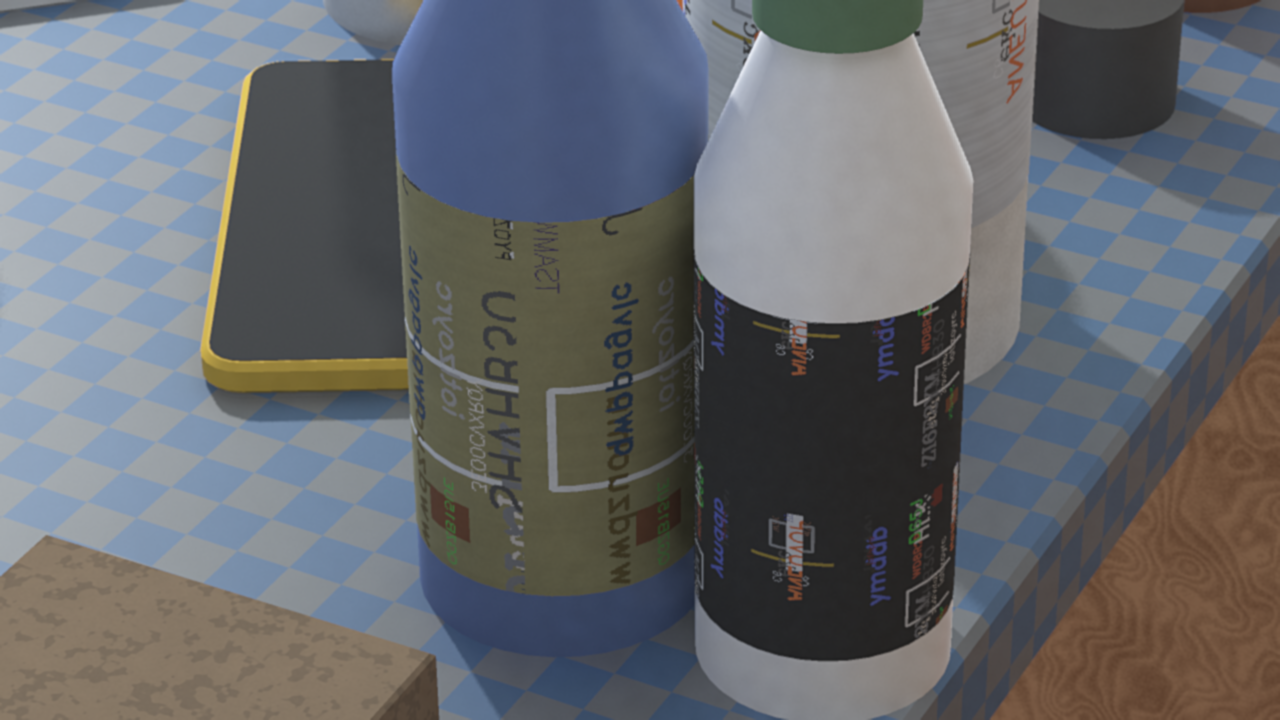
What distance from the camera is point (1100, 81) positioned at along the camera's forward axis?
84.8 centimetres

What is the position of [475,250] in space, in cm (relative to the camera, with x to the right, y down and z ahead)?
(-3.0, -2.0, 63.7)

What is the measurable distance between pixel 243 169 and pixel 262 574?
153 mm

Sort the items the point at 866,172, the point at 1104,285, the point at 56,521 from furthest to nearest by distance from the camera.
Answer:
1. the point at 1104,285
2. the point at 56,521
3. the point at 866,172

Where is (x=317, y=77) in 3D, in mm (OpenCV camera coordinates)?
(-81, -71, 870)

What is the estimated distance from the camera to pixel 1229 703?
1.472m

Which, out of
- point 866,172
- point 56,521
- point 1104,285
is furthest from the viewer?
point 1104,285

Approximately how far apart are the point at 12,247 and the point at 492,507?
0.200 metres

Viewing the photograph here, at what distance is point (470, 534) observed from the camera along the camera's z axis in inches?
26.56

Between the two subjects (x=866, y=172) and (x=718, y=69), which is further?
(x=718, y=69)

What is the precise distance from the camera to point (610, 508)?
667 mm

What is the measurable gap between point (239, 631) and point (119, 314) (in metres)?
0.195

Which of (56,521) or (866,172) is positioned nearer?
(866,172)

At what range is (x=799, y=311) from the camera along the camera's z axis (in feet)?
2.023

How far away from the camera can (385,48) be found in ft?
2.955

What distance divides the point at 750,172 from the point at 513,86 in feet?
0.150

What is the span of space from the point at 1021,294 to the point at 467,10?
0.214 m

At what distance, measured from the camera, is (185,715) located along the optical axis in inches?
23.38

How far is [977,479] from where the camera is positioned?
734 millimetres

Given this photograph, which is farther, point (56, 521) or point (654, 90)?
point (56, 521)

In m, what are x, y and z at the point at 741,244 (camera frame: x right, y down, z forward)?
(0.018, -0.020, 0.616)

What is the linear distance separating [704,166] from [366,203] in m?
0.206

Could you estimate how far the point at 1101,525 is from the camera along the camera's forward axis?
2.455 feet
